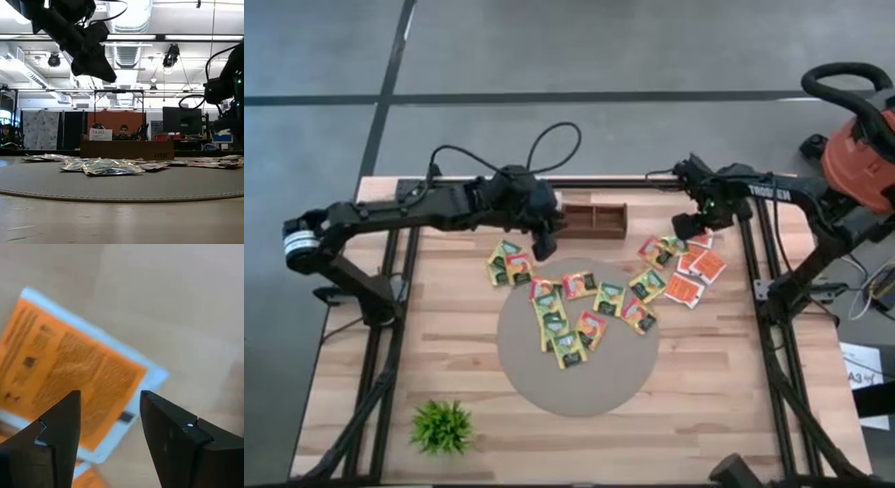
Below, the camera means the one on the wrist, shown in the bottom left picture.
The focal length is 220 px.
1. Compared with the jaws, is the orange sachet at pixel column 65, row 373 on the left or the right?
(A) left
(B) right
A
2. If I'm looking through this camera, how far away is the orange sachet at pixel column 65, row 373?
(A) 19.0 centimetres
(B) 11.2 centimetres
B
